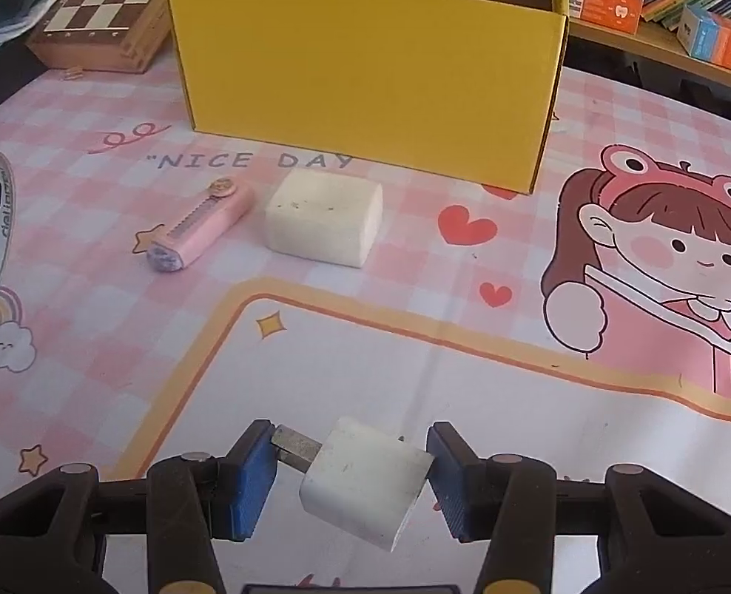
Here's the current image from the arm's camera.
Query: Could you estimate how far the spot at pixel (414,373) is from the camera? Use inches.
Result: 9.6
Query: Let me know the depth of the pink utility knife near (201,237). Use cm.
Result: 28.7
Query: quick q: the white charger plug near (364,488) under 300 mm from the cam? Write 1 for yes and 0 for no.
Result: 1
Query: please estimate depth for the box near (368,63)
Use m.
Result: 0.294
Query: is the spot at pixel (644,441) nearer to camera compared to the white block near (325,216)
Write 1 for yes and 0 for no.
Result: 1
